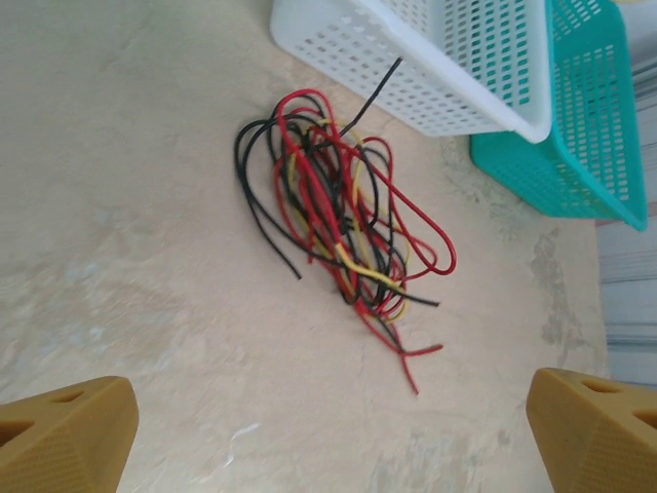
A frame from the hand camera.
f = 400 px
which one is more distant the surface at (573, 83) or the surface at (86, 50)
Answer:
the surface at (573, 83)
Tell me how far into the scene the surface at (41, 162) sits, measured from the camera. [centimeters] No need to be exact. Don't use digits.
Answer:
twenty centimetres
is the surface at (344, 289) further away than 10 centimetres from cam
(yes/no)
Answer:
yes
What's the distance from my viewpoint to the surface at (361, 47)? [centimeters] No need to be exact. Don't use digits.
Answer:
twenty-six centimetres
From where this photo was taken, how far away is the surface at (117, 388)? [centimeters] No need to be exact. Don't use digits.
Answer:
nine centimetres
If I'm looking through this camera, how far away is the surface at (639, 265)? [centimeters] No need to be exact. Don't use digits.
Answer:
sixty-seven centimetres
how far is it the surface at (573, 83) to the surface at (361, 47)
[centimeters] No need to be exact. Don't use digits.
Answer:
fifty centimetres
